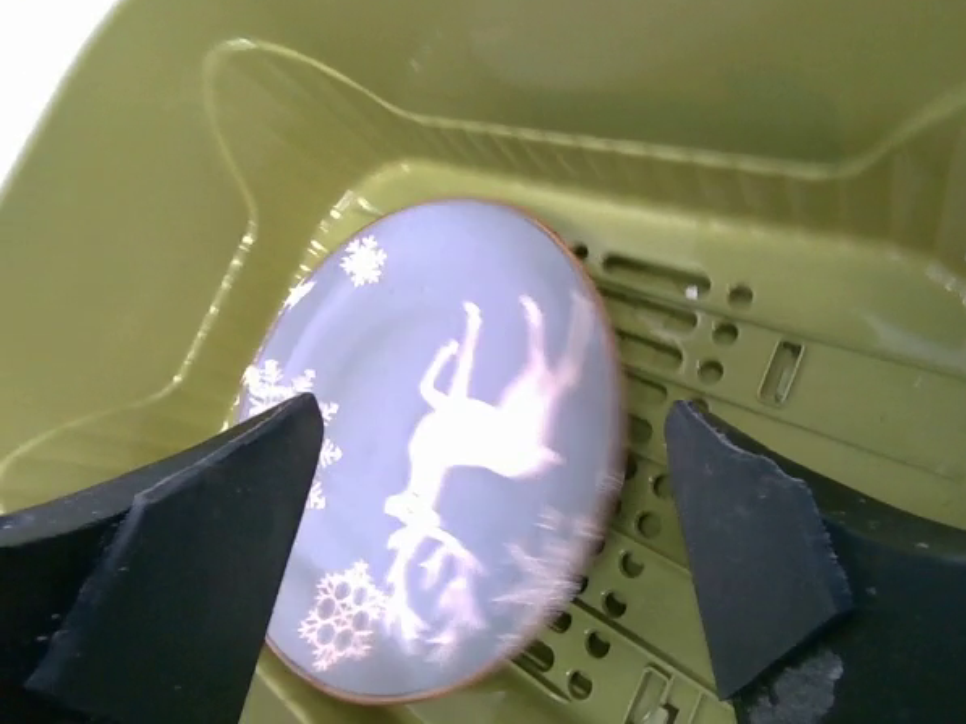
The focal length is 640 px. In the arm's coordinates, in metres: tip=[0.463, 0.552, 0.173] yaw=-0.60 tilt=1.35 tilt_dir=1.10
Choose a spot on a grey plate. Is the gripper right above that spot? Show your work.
Grey plate: at (450, 344)
Going straight down, the gripper lands at: (651, 498)
Offset right in the image: about -0.075 m
Offset up in the image: about 0.067 m
Image right, in the arm's axes = (cos(yaw), sin(yaw)) = (cos(-0.60), sin(-0.60)) = (0.825, -0.565)
Image up, in the arm's axes = (-sin(yaw), cos(yaw)) = (0.565, 0.825)
Move = offset right * image right + offset up * image up = -0.075 * (0.825, -0.565) + 0.067 * (0.565, 0.825) = (-0.024, 0.098) m
Goal = tip + move = (0.463, 0.552) + (-0.024, 0.098) = (0.439, 0.650) m
Distance to move = sqrt((-0.024)^2 + 0.098^2) = 0.101 m
Lined up (within 0.02 m)? 0.101 >= 0.02, so no
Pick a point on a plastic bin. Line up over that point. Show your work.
Plastic bin: at (782, 153)
Going straight down, the gripper lands at: (651, 498)
Offset right in the image: about 0.070 m
Offset up in the image: about 0.092 m
Image right, in the arm's axes = (cos(yaw), sin(yaw)) = (cos(-0.60), sin(-0.60)) = (0.825, -0.565)
Image up, in the arm's axes = (-sin(yaw), cos(yaw)) = (0.565, 0.825)
Move = offset right * image right + offset up * image up = 0.070 * (0.825, -0.565) + 0.092 * (0.565, 0.825) = (0.110, 0.036) m
Goal = tip + move = (0.463, 0.552) + (0.110, 0.036) = (0.573, 0.588) m
Distance to move = sqrt(0.110^2 + 0.036^2) = 0.116 m
Lined up before the move (within 0.02 m)? 0.116 >= 0.02, so no
